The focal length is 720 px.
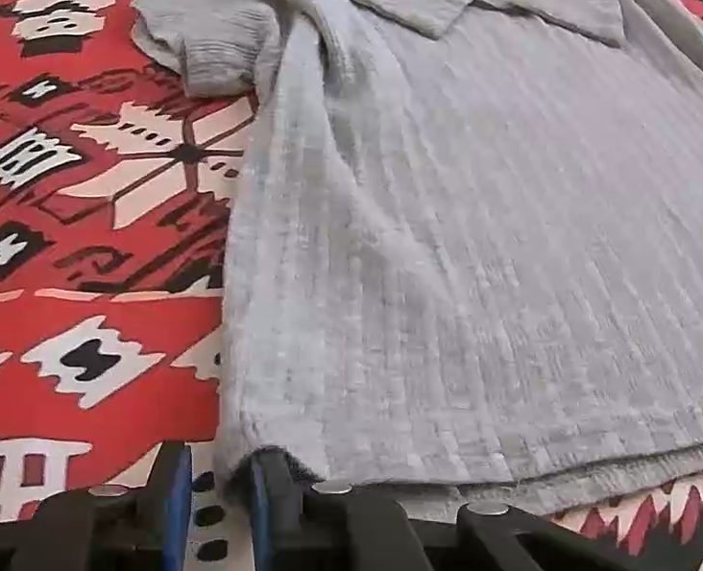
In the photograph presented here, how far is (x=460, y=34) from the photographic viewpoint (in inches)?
14.47

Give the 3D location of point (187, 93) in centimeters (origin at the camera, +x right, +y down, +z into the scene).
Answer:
(-6.8, -8.2, 29.0)

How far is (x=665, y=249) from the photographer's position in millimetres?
257

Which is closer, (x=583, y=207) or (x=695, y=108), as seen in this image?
(x=583, y=207)

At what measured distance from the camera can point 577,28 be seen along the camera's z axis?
390mm

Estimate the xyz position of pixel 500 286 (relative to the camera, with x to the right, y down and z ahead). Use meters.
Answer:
(0.049, 0.000, 0.229)

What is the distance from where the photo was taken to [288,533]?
0.328 ft

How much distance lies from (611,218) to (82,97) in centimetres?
22.5

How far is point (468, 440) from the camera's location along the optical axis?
0.187 metres

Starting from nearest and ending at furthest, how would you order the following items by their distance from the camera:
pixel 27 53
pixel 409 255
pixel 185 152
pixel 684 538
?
1. pixel 684 538
2. pixel 409 255
3. pixel 185 152
4. pixel 27 53

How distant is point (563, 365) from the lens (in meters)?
0.210

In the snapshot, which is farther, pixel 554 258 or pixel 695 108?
pixel 695 108

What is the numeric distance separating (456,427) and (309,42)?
0.192 m

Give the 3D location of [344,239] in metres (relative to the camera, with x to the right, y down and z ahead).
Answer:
(-0.002, -0.015, 0.228)

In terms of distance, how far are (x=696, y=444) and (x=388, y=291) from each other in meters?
0.108

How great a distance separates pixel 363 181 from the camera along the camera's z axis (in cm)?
26.0

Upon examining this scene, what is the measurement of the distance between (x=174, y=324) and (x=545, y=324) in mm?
115

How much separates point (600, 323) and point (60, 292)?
0.565 ft

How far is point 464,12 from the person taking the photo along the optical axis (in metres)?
0.390

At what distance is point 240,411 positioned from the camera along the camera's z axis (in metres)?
0.170

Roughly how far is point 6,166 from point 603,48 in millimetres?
326

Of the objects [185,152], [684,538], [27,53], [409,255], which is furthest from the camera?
[27,53]

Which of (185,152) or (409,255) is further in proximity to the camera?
(185,152)
